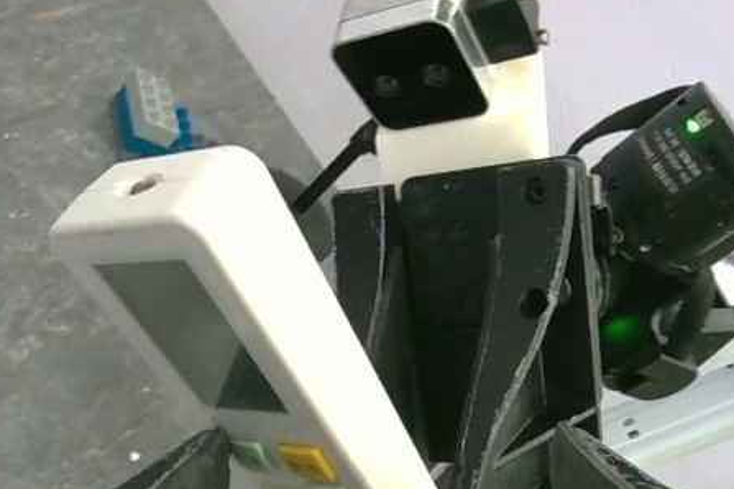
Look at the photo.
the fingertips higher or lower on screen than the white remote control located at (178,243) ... lower
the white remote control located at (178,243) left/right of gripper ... left
